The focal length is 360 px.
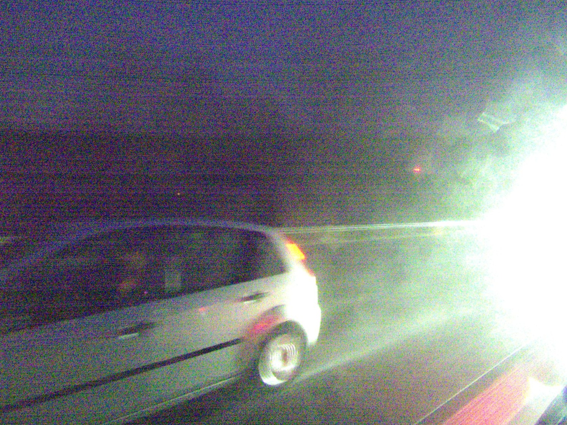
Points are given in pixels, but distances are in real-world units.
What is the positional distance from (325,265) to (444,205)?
102 ft

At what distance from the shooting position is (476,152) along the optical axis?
41761 millimetres

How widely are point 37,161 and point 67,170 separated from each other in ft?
5.34

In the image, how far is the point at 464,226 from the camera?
2816cm

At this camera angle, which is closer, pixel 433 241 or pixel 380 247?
pixel 380 247

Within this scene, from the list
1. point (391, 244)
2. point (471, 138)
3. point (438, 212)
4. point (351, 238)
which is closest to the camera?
point (391, 244)

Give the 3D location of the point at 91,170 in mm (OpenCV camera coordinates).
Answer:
(-8965, -1902, 16899)

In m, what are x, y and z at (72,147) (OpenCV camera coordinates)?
(-9.25, -2.75, 15.91)

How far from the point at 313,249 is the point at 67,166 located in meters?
11.0

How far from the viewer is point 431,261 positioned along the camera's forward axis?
33.9 feet

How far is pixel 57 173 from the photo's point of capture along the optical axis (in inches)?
657

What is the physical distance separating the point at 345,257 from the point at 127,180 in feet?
35.7

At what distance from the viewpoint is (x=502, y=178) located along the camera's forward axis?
56.2 m

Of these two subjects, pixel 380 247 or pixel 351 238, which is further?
pixel 351 238

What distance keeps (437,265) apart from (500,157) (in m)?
48.7

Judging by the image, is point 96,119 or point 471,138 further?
point 471,138

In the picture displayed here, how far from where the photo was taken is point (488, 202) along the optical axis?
4349 centimetres

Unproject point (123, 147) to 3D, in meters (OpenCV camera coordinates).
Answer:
(-7.16, -2.79, 16.19)

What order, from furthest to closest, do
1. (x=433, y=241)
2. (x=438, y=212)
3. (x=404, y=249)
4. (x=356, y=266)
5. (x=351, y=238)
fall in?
(x=438, y=212) > (x=351, y=238) > (x=433, y=241) > (x=404, y=249) > (x=356, y=266)

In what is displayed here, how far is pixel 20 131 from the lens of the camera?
17.0 metres

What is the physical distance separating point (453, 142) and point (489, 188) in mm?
8876

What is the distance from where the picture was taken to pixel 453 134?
38837 mm

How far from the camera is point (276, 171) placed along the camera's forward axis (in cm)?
2562
